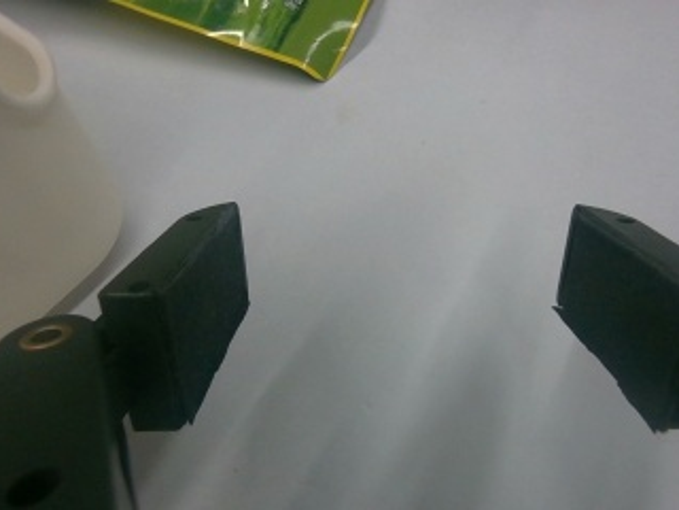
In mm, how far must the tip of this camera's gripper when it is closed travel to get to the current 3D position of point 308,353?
39

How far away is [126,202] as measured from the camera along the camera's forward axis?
0.14 meters

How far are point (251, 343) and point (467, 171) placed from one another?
0.287ft

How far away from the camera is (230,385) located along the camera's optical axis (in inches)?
4.56

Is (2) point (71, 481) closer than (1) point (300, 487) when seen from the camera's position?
Yes

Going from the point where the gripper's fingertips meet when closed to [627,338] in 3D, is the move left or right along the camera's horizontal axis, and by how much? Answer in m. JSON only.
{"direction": "right", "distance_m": 0.038}

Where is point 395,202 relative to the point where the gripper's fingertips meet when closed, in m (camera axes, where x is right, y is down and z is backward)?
(0.004, -0.012, -0.037)

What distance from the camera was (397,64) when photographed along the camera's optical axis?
178 millimetres

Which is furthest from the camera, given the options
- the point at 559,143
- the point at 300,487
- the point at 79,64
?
the point at 79,64

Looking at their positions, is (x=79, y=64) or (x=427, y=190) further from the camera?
(x=79, y=64)

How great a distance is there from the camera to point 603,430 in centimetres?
10.7

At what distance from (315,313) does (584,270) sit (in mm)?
68

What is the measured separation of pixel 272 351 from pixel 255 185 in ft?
0.18

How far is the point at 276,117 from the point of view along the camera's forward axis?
16.4 cm

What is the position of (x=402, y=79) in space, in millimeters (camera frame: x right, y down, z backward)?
(24, -66, -173)

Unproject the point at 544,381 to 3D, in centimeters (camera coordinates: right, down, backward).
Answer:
(5.2, 3.2, -11.3)

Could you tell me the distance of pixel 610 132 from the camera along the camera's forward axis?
15.8 cm

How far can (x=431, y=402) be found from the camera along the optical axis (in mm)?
112

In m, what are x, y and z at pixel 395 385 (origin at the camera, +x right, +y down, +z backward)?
(0.014, 0.033, -0.114)

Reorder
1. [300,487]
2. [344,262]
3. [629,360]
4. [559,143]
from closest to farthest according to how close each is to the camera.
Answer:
[629,360] → [300,487] → [344,262] → [559,143]

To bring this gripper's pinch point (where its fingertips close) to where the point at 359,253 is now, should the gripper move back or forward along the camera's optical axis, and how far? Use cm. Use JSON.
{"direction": "forward", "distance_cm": 2.7}

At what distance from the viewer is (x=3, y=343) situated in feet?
0.23

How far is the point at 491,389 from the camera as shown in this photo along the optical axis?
0.370 ft

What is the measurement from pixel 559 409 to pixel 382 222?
0.230 ft

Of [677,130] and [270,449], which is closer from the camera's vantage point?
[270,449]

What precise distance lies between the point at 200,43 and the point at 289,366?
136 millimetres
